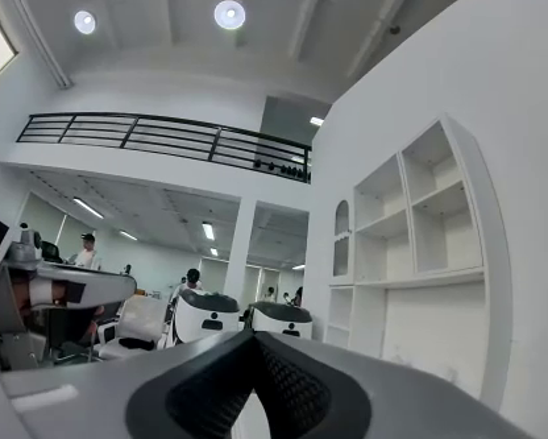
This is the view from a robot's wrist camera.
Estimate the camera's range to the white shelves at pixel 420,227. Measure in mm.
around 762 mm
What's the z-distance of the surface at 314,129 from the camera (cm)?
around 436.1 cm
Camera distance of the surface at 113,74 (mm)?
around 3007 mm
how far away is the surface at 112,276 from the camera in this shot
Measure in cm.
around 14.2 cm
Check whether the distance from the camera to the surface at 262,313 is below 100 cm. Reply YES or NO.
NO
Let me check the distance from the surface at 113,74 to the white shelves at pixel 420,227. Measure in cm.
around 554.2 cm
